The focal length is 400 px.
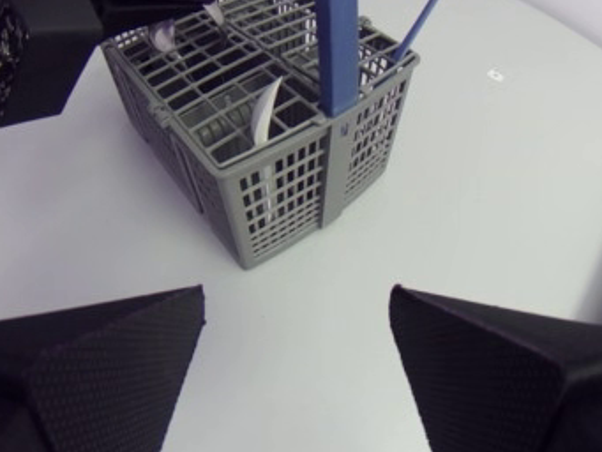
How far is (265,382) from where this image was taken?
0.244m

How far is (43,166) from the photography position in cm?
33.5

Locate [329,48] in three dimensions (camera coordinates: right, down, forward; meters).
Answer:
(0.012, -0.077, 0.162)

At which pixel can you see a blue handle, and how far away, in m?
[338, 18], 0.151 m

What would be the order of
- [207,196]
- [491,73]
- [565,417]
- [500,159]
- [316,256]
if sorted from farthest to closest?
[491,73] → [500,159] → [316,256] → [207,196] → [565,417]

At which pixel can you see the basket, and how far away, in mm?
[265,142], 192 mm

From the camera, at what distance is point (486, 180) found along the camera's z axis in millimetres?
325

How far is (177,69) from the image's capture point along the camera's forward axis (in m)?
0.219

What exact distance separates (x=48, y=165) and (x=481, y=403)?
0.401 metres

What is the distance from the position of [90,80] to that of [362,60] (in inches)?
13.46

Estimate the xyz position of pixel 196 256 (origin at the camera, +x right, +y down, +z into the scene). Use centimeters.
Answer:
(-7.7, 2.3, 28.9)

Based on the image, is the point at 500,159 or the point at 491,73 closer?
the point at 500,159

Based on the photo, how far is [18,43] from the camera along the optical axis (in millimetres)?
82

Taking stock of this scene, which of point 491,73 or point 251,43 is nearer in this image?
point 251,43

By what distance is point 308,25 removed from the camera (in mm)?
245

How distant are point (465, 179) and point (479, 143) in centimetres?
5.0

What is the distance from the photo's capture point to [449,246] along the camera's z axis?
0.964 ft

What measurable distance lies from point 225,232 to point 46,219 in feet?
0.602

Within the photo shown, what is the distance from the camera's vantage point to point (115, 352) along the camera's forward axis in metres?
0.065
